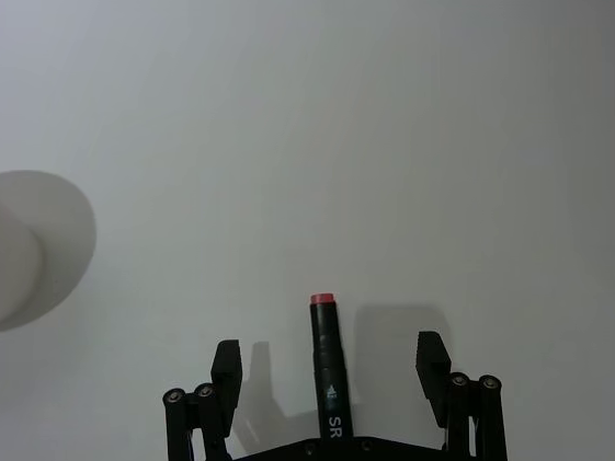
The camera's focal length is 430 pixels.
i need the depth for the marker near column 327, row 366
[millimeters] Approx. 219 mm.
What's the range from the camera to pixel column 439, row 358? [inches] Approx. 6.1 in.
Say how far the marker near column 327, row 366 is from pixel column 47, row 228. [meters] Approx. 0.181 m.
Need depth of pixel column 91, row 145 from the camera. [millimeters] Approx. 276 mm.
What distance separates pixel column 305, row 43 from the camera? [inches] Approx. 12.1 in.
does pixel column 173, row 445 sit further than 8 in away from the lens No.
